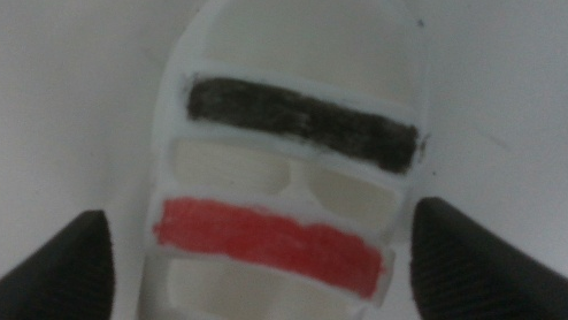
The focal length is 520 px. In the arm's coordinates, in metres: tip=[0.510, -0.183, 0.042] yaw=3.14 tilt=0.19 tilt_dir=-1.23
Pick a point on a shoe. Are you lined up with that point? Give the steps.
Shoe: at (293, 149)
Where the gripper would land: (264, 248)
Gap right in the image ~ 0.007 m
Gap up in the image ~ 0.029 m
Image right, in the arm's axes = (cos(yaw), sin(yaw)) = (cos(3.14), sin(3.14)) = (-1.000, 0.002)
Image up, in the arm's axes = (-sin(yaw), cos(yaw)) = (-0.002, -1.000)
Move = gap right * image right + gap up * image up = 0.007 * (-1.000, 0.002) + 0.029 * (-0.002, -1.000) = (-0.007, -0.029) m
Goal = tip + move = (0.510, -0.183) + (-0.007, -0.029) = (0.503, -0.212) m
Distance to move = sqrt((-0.007)**2 + (-0.029)**2) = 0.030 m
Lined up (within 0.02 m)? 0.030 >= 0.02, so no
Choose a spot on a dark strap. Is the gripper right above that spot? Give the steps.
Dark strap: at (304, 121)
Where the gripper would land: (264, 248)
Gap right in the image ~ 0.009 m
Gap up in the image ~ 0.034 m
Image right, in the arm's axes = (cos(yaw), sin(yaw)) = (cos(3.14), sin(3.14)) = (-1.000, 0.002)
Image up, in the arm's axes = (-sin(yaw), cos(yaw)) = (-0.002, -1.000)
Move = gap right * image right + gap up * image up = 0.009 * (-1.000, 0.002) + 0.034 * (-0.002, -1.000) = (-0.009, -0.034) m
Goal = tip + move = (0.510, -0.183) + (-0.009, -0.034) = (0.501, -0.217) m
Distance to move = sqrt((-0.009)**2 + (-0.034)**2) = 0.035 m
Lined up (within 0.02 m)? 0.035 >= 0.02, so no
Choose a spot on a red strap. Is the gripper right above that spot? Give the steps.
Red strap: at (270, 243)
Where the gripper would land: (264, 248)
Gap right in the image ~ 0.003 m
Gap up in the image ~ 0.015 m
Image right, in the arm's axes = (cos(yaw), sin(yaw)) = (cos(3.14), sin(3.14)) = (-1.000, 0.002)
Image up, in the arm's axes = (-sin(yaw), cos(yaw)) = (-0.002, -1.000)
Move = gap right * image right + gap up * image up = 0.003 * (-1.000, 0.002) + 0.015 * (-0.002, -1.000) = (-0.003, -0.015) m
Goal = tip + move = (0.510, -0.183) + (-0.003, -0.015) = (0.507, -0.198) m
Distance to move = sqrt((-0.003)**2 + (-0.015)**2) = 0.015 m
Lined up (within 0.02 m)? 0.015 < 0.02, so yes
